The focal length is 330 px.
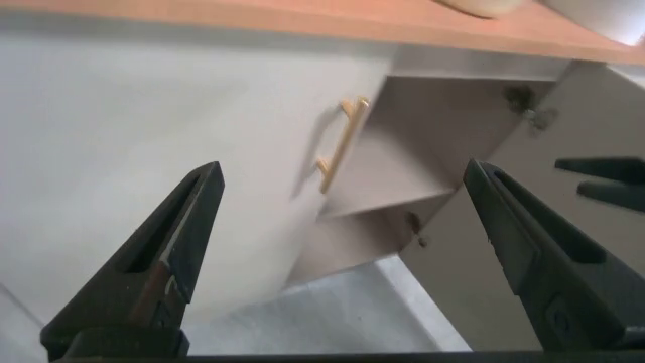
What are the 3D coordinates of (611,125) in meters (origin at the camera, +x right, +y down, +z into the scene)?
(0.444, -0.093, 0.493)

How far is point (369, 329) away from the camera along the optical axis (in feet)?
2.870

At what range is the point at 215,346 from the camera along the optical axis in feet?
2.382

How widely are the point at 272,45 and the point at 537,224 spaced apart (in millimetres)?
223

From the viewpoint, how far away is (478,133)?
70.2 centimetres

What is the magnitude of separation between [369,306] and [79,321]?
92.1 cm

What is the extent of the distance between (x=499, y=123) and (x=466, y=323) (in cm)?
48.5

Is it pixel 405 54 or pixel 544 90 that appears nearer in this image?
pixel 405 54

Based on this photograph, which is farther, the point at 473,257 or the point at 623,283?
the point at 473,257

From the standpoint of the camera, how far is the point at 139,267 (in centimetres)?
8.3

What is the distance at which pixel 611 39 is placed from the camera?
1.524 feet

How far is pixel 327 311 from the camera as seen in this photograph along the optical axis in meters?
0.863

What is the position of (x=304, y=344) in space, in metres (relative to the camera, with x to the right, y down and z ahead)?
(-0.041, 0.387, 0.797)

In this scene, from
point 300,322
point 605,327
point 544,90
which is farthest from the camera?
point 300,322

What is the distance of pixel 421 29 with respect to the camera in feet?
0.878

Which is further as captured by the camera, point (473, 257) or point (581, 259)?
point (473, 257)

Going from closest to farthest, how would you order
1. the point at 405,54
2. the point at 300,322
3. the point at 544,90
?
the point at 405,54, the point at 544,90, the point at 300,322

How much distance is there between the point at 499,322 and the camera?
0.721 meters

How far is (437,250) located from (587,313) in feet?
2.645

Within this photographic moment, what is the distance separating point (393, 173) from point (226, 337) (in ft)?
1.725

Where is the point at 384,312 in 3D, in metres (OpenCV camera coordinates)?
(0.177, 0.354, 0.917)

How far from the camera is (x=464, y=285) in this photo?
781 mm
